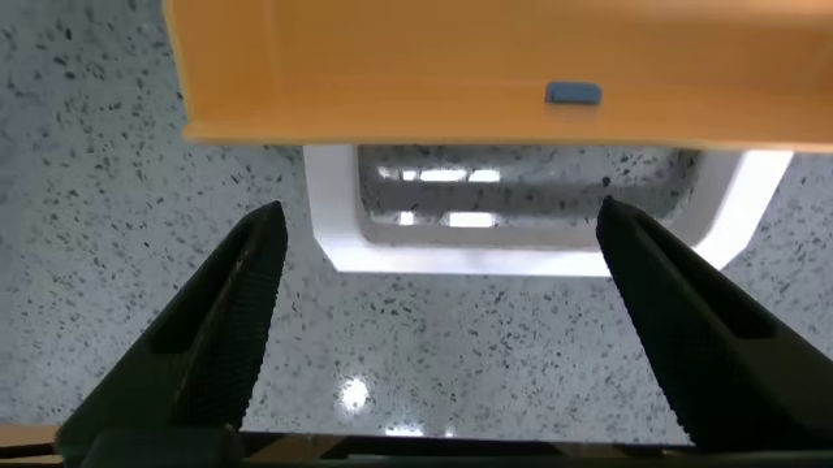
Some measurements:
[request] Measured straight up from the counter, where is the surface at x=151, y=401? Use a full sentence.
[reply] The surface at x=151, y=401 is 11.2 cm above the counter.
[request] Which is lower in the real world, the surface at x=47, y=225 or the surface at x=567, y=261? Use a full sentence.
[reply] Of the surface at x=47, y=225 and the surface at x=567, y=261, the surface at x=47, y=225 is lower.
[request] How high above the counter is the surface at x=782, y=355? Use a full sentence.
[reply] Relative to the counter, the height of the surface at x=782, y=355 is 10.5 cm.
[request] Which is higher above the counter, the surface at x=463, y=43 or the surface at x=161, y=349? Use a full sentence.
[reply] Of the surface at x=463, y=43 and the surface at x=161, y=349, the surface at x=161, y=349 is higher.
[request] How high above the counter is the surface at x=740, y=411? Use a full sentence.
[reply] Measured up from the counter, the surface at x=740, y=411 is at 10.9 cm.
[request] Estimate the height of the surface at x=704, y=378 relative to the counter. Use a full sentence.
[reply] The surface at x=704, y=378 is 10.0 cm above the counter.
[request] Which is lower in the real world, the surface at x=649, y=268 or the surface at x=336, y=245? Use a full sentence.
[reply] The one that's lower is the surface at x=336, y=245.
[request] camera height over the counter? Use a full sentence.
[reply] The camera is 15.6 cm above the counter.
